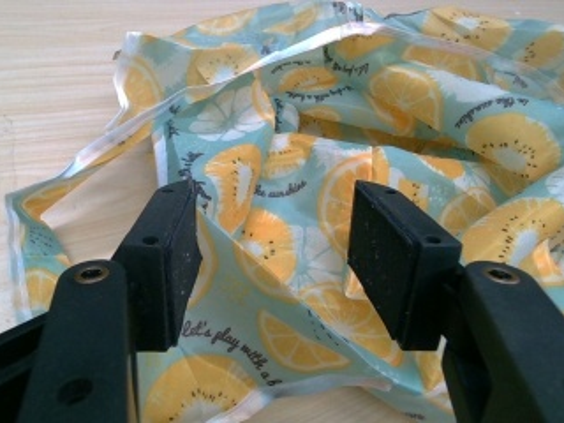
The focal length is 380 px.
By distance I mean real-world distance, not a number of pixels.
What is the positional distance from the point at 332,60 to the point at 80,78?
18.7cm

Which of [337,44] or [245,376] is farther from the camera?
[337,44]

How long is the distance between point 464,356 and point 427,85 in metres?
0.172

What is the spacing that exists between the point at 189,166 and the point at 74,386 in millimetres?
118

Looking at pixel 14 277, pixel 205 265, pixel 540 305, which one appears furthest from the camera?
pixel 14 277

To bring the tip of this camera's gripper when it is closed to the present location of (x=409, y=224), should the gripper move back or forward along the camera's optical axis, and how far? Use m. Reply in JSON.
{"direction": "back", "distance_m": 0.022}

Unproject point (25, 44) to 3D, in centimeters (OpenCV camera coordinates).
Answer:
(-20.1, -13.1, 28.3)

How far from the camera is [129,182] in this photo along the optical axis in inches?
8.92

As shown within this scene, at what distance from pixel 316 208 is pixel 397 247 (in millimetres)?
104

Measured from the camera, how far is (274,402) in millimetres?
170

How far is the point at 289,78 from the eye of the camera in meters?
0.221

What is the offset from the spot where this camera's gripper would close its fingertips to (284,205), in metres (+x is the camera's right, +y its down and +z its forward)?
(0.005, 0.001, 0.086)

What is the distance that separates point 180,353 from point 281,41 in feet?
0.564

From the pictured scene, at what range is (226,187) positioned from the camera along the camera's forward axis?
0.510ft

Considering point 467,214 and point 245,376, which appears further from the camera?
point 467,214

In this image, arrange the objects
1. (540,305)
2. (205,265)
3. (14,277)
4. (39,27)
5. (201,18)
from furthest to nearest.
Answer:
1. (201,18)
2. (39,27)
3. (14,277)
4. (205,265)
5. (540,305)

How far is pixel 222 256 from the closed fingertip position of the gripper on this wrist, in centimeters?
2.9

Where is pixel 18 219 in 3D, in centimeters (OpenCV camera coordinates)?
(-11.6, 0.3, 15.9)

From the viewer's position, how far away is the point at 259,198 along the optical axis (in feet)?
0.640

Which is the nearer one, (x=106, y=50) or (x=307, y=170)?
(x=307, y=170)

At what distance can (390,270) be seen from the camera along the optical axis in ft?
0.293

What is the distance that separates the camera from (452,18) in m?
0.226

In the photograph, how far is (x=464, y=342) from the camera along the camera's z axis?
74 millimetres

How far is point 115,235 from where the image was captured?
0.670ft

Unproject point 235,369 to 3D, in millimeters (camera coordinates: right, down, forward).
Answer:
(-17, 58, 138)

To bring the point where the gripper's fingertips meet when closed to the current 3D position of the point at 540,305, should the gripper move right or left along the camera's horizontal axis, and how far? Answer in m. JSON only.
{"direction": "right", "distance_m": 0.047}

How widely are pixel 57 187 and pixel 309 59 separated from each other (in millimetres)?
149
